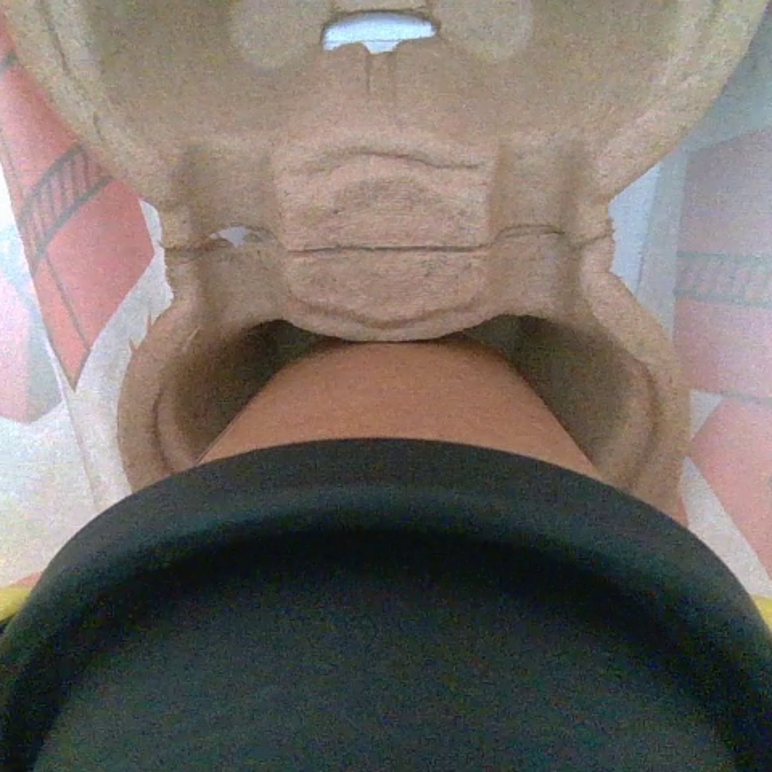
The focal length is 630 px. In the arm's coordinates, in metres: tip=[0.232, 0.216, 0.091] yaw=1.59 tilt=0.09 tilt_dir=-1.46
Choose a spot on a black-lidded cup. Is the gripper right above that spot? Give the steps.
Black-lidded cup: pixel (396, 628)
Spot straight below the gripper: (398, 386)
Gap right in the picture ≈ 0.005 m
Gap up in the picture ≈ 0.028 m, after correcting for the viewing angle (in raw pixels, the point is below the landing spot)
Picture right, in the arm's axes = (cos(yaw), sin(yaw)) = (cos(1.59), sin(1.59)) = (-0.019, 1.000)
Picture up, in the arm's axes = (-sin(yaw), cos(yaw)) = (-1.000, -0.019)
Move = gap right * picture right + gap up * picture up = 0.005 * (-0.019, 1.000) + 0.028 * (-1.000, -0.019) = (-0.028, 0.004) m
New position = tip + move = (0.232, 0.216) + (-0.028, 0.004) = (0.204, 0.220) m
Length of the move = sqrt((-0.028)^2 + 0.004^2) = 0.028 m
Lined up (within 0.02 m)? 0.028 >= 0.02, so no
